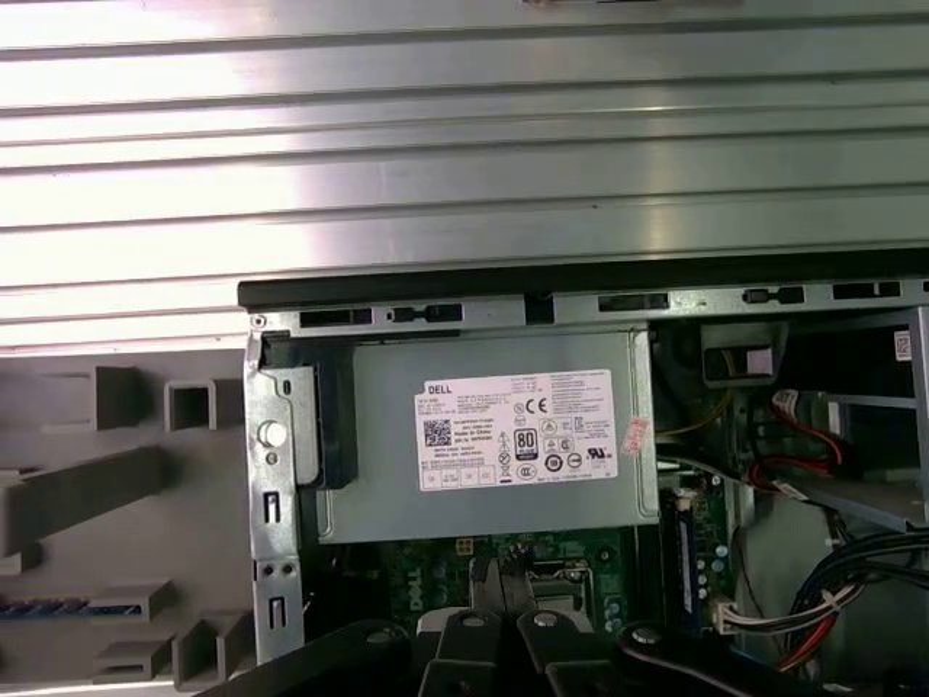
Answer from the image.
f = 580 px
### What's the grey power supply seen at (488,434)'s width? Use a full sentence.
The real-world width of the grey power supply seen at (488,434) is close to 10.4 cm.

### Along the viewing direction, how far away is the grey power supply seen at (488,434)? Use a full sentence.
The distance between the lens and the grey power supply seen at (488,434) is 22.4 cm.

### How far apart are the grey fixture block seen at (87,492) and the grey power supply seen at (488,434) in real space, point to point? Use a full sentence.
Measured in 3D, the distance from the grey fixture block seen at (87,492) to the grey power supply seen at (488,434) is 22.1 cm.

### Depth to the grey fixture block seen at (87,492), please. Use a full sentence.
The grey fixture block seen at (87,492) is at a depth of 29.6 cm.

